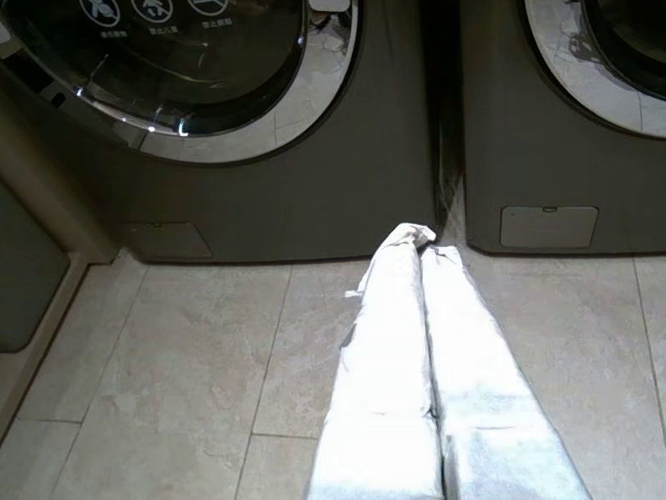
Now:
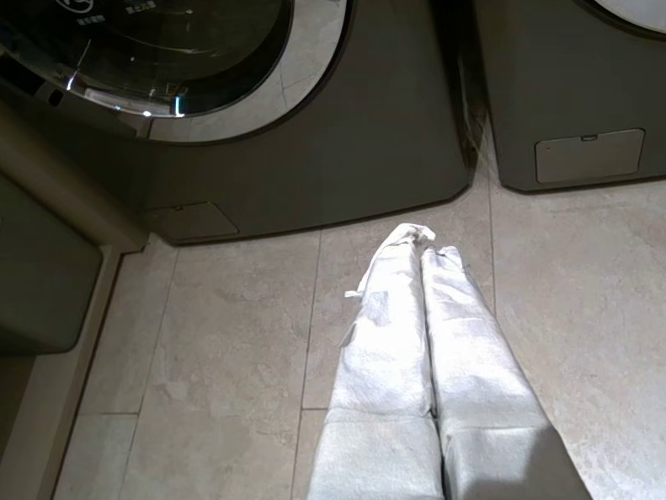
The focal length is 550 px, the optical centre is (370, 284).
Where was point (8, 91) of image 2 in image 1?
[14, 87]
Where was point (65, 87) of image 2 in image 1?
[74, 91]
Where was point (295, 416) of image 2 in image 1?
[244, 440]
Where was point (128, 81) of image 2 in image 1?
[136, 95]
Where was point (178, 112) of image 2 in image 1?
[181, 131]
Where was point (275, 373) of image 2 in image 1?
[229, 397]
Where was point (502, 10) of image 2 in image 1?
[485, 85]
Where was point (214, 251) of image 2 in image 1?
[184, 273]
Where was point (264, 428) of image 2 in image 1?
[211, 450]
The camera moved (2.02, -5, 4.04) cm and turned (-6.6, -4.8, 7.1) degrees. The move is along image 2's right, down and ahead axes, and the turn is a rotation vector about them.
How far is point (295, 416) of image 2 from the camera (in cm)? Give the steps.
Same point in image 1: (244, 440)
Lens distortion: small
Without the rotation = (244, 440) rotated by (6.6, 4.8, -7.1) degrees = (310, 383)
Disparity in y = 383 - 416 = -33 px
Pixels from centre = 383 - 284 = 99 px
Depth = (focal length * move down - pixels from centre * move ahead) / disparity = (550 * (-5) - 99 * 4.04) / (-33) = (-2750 - 399.96) / (-33) = -3149.96 / (-33) = 95.5 cm
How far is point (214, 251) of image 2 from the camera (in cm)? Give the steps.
Same point in image 1: (184, 273)
Lens distortion: small
Without the rotation = (184, 273) rotated by (6.6, 4.8, -7.1) degrees = (229, 230)
Disparity in y = 230 - 251 = -21 px
Pixels from centre = 230 - 284 = -54 px
Depth = (focal length * move down - pixels from centre * move ahead) / disparity = (550 * (-5) - (-54) * 4.04) / (-21) = (-2750 - (-218.16)) / (-21) = -2531.84 / (-21) = 120.6 cm
